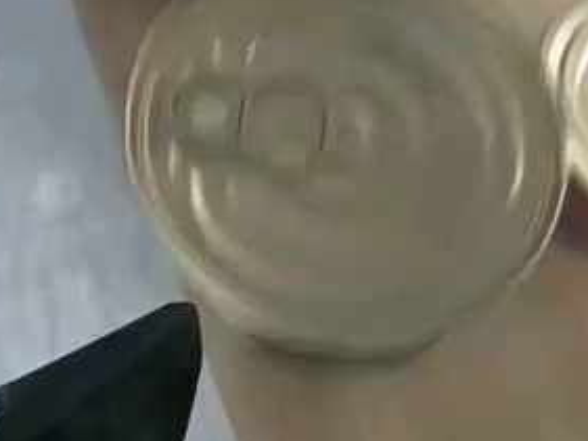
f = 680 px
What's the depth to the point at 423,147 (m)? 0.136 metres.
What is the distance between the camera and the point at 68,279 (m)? 0.357 metres.
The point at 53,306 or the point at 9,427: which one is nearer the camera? The point at 9,427.
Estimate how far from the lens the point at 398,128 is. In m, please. 0.137 metres.
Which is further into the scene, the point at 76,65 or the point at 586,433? The point at 76,65.
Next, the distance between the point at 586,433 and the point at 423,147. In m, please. 0.119 metres.
